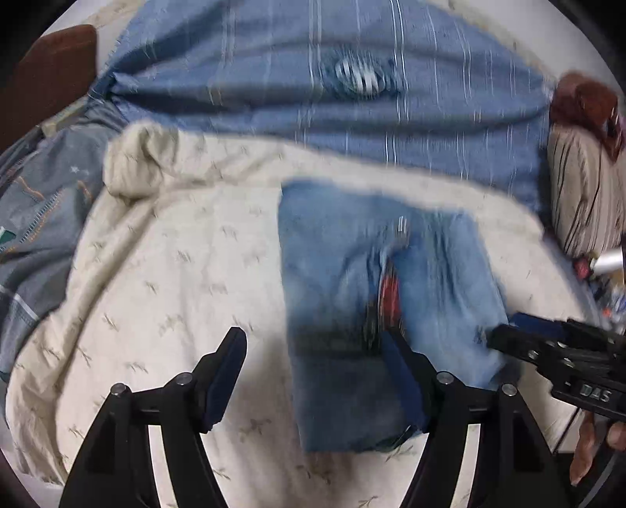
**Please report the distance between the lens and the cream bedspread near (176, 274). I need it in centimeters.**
18.9

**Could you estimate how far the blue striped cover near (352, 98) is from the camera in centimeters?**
31.8

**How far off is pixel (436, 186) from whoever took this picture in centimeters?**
35.0

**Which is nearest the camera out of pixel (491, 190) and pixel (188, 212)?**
pixel (188, 212)

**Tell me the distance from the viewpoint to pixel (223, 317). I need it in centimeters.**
17.0

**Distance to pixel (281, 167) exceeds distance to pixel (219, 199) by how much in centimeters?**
5.8

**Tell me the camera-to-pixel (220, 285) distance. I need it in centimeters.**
18.8

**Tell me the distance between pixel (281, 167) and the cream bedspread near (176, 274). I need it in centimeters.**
22.2

